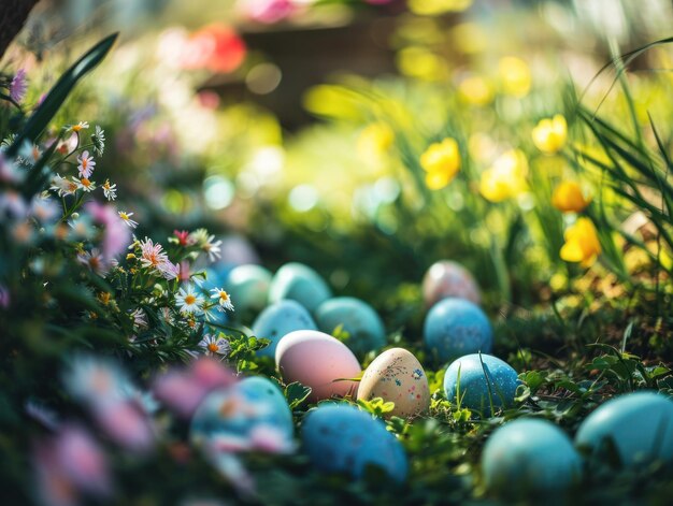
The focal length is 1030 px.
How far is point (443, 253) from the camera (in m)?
0.93
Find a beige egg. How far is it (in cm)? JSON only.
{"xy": [397, 382], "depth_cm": 60.3}
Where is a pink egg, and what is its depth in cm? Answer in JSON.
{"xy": [317, 363], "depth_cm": 63.3}
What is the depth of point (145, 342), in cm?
57.5
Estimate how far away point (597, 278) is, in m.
0.81
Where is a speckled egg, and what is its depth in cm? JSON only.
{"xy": [351, 442], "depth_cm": 52.7}
